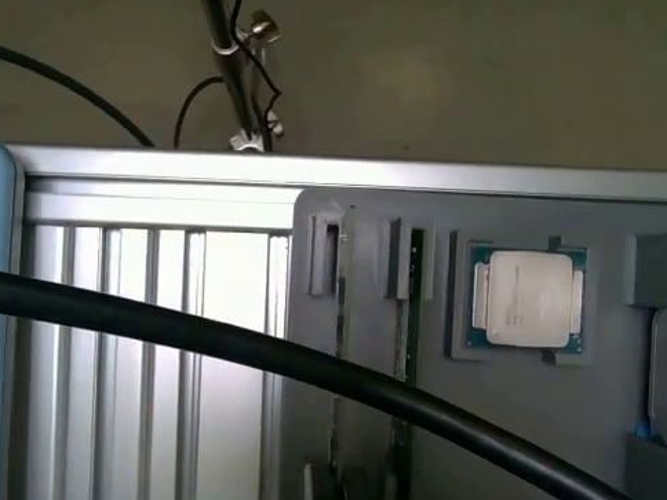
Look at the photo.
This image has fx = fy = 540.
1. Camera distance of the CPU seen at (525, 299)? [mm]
About 245 millimetres.
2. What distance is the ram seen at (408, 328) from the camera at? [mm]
About 250 millimetres.
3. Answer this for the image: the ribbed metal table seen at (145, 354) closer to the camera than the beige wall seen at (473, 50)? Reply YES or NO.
YES.
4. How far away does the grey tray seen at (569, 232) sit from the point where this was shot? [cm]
About 26 centimetres.
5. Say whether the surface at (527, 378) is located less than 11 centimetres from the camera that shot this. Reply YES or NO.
NO.
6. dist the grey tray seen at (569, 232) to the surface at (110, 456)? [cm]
About 24 centimetres.
